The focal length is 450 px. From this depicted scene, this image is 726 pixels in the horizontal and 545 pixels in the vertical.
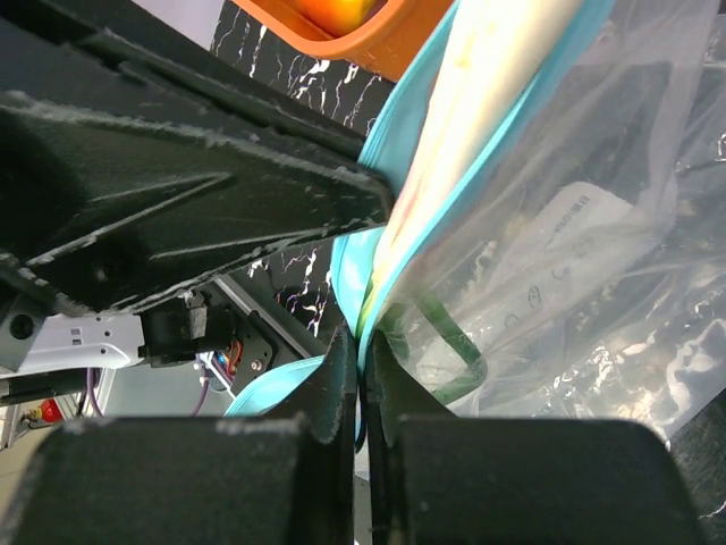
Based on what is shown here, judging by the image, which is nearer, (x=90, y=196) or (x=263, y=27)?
(x=90, y=196)

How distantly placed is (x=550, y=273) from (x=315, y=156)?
0.321 metres

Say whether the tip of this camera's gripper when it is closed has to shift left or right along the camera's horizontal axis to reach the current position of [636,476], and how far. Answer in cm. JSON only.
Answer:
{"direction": "right", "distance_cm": 2.0}

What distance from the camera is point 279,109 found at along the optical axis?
0.097 metres

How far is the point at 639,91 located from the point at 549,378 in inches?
9.25

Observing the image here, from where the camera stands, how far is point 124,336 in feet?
1.557

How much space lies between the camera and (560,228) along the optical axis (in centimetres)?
36.6

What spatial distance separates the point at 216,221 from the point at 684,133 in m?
0.352

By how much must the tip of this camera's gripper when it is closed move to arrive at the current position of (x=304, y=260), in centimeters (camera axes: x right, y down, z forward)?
(-7.5, -4.0, 39.5)

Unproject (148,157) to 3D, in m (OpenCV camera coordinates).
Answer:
(-0.041, -0.022, 0.083)

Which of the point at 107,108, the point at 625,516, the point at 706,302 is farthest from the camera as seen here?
the point at 706,302

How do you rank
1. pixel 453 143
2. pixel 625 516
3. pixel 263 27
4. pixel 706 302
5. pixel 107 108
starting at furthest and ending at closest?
pixel 263 27 → pixel 706 302 → pixel 453 143 → pixel 107 108 → pixel 625 516

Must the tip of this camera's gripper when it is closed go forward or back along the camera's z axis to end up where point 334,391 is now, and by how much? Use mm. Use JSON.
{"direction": "back", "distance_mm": 59}

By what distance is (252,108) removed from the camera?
96 mm

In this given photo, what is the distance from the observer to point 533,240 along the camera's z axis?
38.0 cm

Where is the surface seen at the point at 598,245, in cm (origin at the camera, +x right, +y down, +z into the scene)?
(18.3, -2.5, 34.9)

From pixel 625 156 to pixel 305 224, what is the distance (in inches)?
12.82

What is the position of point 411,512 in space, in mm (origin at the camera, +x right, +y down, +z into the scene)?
(3, 16, 31)

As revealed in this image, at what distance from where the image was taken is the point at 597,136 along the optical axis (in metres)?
0.349

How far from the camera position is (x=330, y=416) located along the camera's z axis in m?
0.076

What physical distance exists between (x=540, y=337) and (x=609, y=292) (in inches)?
2.60

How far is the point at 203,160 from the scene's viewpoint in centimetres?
8.5

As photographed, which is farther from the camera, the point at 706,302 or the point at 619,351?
the point at 619,351

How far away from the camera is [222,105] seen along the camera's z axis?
0.094m

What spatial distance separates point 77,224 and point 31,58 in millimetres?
33

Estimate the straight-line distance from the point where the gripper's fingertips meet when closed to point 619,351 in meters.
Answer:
0.278

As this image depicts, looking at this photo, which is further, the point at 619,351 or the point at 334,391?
the point at 619,351
